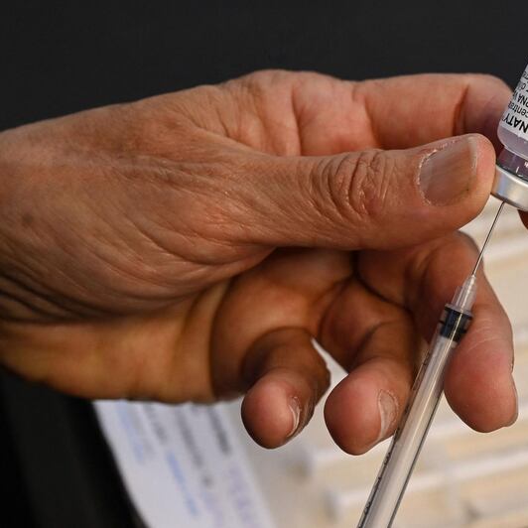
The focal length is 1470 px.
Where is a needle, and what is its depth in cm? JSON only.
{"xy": [487, 239], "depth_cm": 34.3}
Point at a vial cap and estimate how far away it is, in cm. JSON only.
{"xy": [516, 191], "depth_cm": 33.9}
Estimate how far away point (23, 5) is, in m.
0.615
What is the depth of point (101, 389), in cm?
42.3
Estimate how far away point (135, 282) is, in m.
0.378
